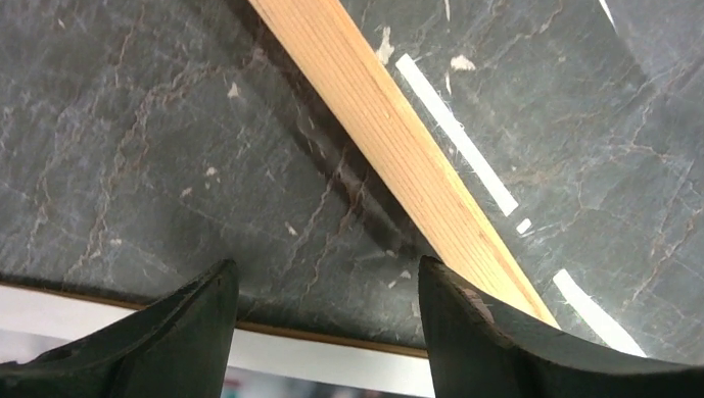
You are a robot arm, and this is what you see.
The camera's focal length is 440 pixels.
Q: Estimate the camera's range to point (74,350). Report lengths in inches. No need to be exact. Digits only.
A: 3
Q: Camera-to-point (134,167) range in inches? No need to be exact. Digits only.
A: 5
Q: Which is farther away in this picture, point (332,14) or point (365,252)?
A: point (365,252)
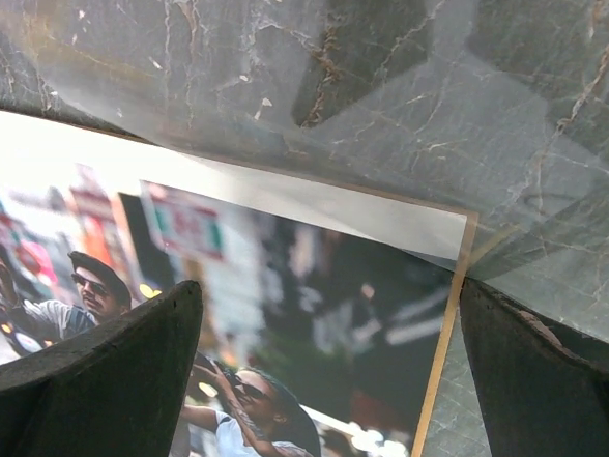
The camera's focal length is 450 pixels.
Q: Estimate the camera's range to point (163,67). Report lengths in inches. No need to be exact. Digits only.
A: 6
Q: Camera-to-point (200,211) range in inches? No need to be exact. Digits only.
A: 7
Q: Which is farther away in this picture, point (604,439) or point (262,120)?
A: point (262,120)
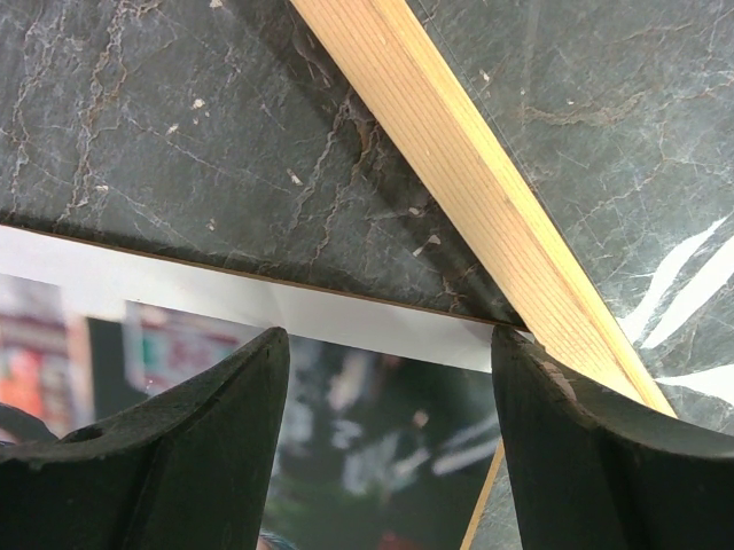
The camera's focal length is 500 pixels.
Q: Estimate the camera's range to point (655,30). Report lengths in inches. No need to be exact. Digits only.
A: 5
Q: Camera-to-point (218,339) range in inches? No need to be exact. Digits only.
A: 6
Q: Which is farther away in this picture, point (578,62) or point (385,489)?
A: point (385,489)
